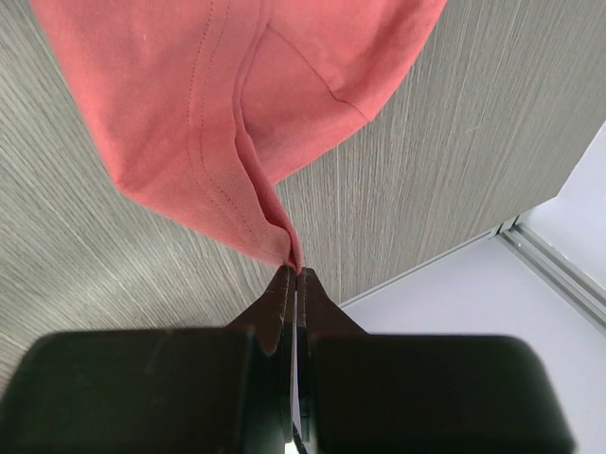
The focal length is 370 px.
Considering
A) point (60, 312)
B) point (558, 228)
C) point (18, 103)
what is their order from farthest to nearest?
point (558, 228) > point (60, 312) > point (18, 103)

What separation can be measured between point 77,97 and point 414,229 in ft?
0.957

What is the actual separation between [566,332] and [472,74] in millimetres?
383

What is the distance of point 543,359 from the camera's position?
44.1 centimetres

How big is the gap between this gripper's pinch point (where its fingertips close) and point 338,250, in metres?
0.170

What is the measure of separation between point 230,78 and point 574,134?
0.376 metres

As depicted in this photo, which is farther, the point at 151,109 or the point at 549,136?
the point at 549,136

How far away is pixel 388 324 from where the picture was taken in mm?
484

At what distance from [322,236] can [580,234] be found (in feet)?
1.240

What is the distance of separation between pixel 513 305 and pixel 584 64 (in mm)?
307

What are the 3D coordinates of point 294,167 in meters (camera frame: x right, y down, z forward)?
(-0.005, -0.033, 0.210)

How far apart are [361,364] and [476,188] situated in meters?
0.365

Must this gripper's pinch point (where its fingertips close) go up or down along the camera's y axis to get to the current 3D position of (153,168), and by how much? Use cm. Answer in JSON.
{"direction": "up", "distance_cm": 4.4}

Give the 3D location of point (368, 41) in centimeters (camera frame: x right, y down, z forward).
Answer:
(3.1, -9.0, 17.9)

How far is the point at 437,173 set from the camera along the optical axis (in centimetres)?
30.6

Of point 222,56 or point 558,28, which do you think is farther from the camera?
point 558,28

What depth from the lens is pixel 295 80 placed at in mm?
182

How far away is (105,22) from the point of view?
0.429 ft

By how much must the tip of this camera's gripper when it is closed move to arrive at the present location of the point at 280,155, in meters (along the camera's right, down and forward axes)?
(-0.010, -0.056, 0.049)

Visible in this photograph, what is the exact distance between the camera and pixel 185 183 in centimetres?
16.5

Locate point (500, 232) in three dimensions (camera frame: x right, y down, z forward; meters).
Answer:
(0.282, 0.008, 0.530)

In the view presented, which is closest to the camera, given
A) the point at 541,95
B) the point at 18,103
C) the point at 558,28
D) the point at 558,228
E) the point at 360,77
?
the point at 18,103

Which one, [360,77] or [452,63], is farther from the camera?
[452,63]

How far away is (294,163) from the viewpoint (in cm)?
20.5

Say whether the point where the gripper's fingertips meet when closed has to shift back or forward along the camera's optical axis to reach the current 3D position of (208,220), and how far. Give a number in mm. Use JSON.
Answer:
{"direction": "forward", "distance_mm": 20}

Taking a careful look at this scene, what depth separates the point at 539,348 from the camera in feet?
1.472

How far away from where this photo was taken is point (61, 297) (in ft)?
0.702
